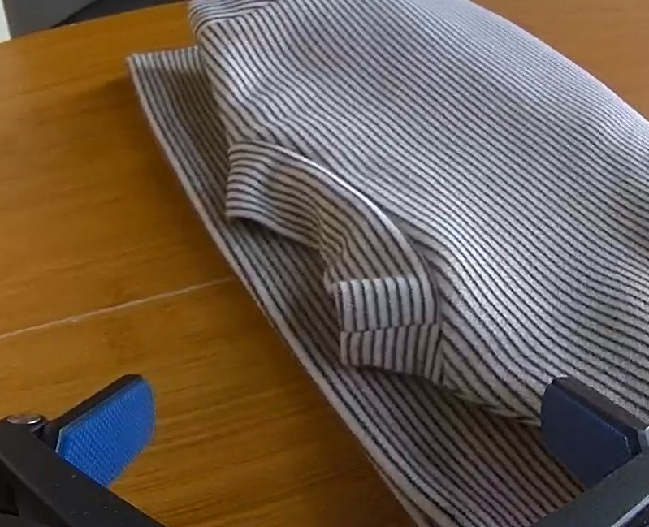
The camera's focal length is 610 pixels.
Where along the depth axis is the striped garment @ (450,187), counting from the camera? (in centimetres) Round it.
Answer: 22 cm.
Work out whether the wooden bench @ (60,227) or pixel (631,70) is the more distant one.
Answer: Pixel (631,70).
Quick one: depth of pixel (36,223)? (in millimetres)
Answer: 259 mm.
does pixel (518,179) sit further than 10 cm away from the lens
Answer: Yes.
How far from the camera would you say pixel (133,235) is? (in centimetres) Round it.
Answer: 25 cm.
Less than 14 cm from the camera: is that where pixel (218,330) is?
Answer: No.
